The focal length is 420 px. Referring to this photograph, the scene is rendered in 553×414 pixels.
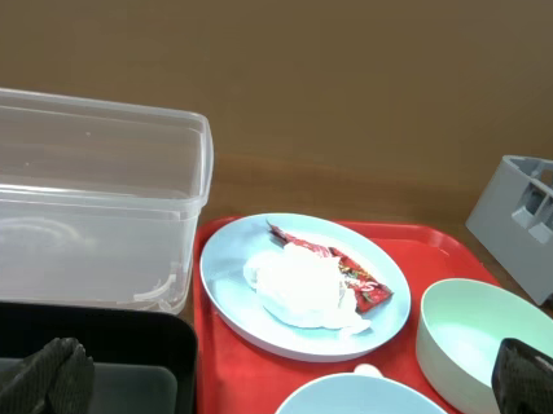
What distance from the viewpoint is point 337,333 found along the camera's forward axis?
13.01 inches

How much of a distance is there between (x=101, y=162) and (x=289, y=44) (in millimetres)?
284

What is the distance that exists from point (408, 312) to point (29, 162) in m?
0.386

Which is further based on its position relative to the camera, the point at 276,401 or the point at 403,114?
the point at 403,114

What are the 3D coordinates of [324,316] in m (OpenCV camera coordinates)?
(0.039, 0.090, 0.341)

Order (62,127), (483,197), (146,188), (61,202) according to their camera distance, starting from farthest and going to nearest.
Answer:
(483,197)
(146,188)
(62,127)
(61,202)

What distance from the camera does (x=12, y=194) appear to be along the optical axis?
0.251 m

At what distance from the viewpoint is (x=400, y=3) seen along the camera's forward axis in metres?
0.540

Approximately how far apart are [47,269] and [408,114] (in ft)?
1.676

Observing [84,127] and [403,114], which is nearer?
[84,127]

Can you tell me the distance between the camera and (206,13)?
527 mm

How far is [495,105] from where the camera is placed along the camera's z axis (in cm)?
62.2

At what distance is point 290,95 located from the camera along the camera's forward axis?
58.8 cm

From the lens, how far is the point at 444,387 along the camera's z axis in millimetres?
284

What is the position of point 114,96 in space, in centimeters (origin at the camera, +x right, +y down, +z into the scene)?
(-21.4, -14.7, 56.6)

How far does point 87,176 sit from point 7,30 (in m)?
0.235

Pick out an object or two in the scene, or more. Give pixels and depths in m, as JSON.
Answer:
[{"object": "plate", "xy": [228, 271], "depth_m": 0.372}]

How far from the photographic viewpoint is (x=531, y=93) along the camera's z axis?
0.618 metres
